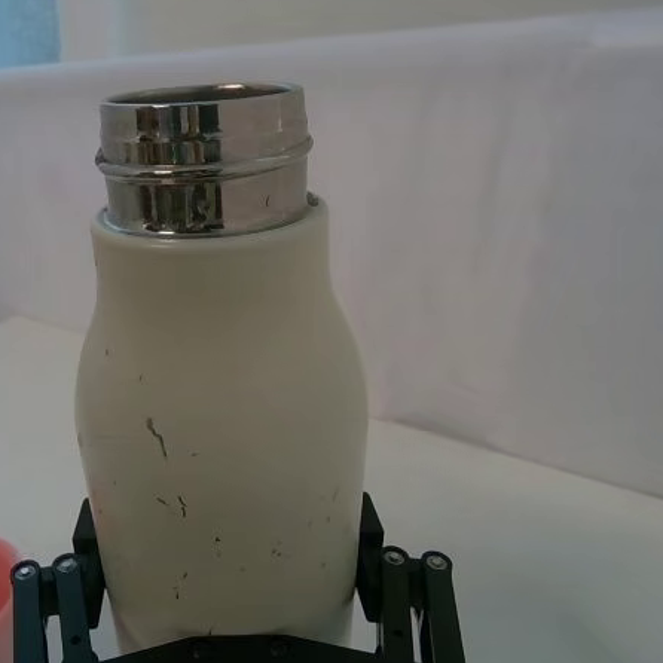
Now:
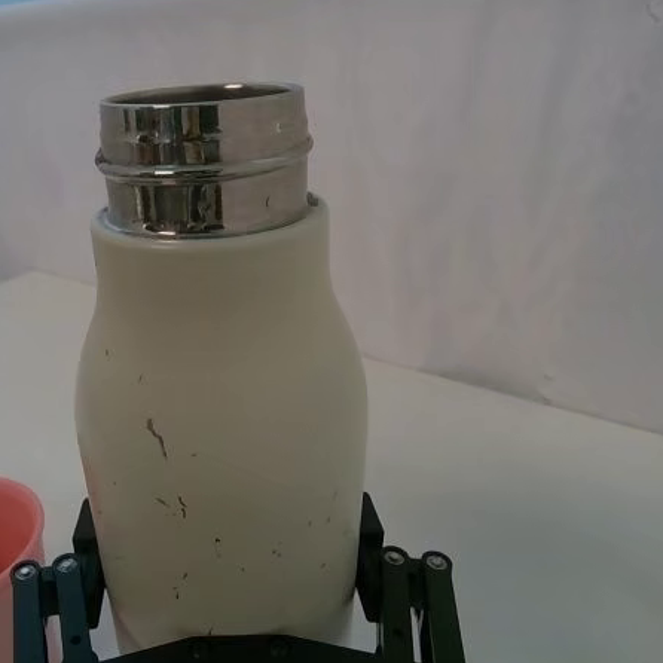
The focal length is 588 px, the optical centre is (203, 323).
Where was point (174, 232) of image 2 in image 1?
moved
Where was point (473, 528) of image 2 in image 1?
hidden
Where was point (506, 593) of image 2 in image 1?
hidden
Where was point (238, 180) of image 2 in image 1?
moved
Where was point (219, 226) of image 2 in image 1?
moved
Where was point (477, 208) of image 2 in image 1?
[427, 271]
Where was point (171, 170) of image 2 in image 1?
moved
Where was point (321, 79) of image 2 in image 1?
hidden
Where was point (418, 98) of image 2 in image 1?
[371, 172]
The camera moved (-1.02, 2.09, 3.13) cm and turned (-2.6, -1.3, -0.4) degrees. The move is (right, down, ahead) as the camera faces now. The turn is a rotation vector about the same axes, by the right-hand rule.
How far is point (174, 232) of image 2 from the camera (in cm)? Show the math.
Match in image 1: it moved, so can't triangulate
Estimated depth ≈ 10.3 cm
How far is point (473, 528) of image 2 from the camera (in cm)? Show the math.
Match in image 1: hidden, so can't triangulate
Estimated depth ≈ 31.8 cm
